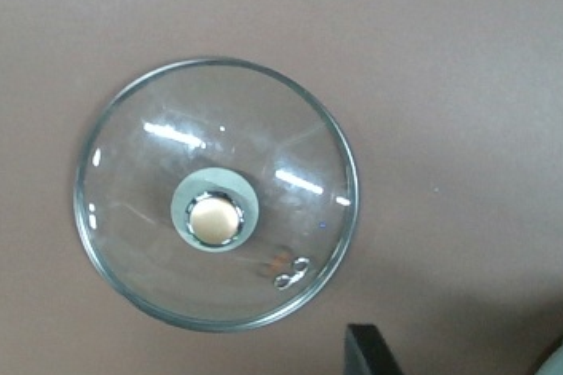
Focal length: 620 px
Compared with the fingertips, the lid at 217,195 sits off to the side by 0.8 in to the right.
